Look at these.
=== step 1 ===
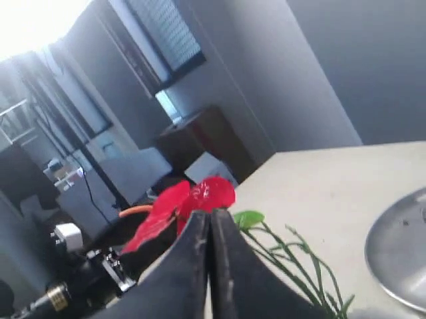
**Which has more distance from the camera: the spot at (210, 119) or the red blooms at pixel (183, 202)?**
the spot at (210, 119)

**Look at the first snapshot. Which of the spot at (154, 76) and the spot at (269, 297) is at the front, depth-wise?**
the spot at (269, 297)

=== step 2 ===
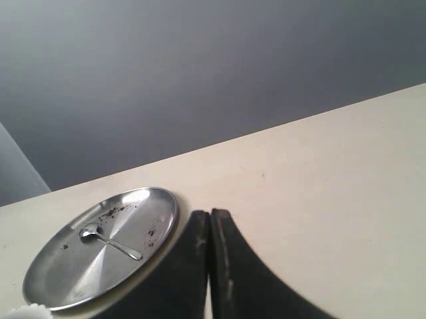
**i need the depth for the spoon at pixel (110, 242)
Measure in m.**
0.51 m

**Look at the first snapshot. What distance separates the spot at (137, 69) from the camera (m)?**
2.07 m

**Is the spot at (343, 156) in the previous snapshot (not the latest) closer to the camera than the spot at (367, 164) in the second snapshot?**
no

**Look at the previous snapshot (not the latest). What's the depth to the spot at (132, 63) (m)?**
2.06 m

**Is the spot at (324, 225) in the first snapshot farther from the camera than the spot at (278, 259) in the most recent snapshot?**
yes

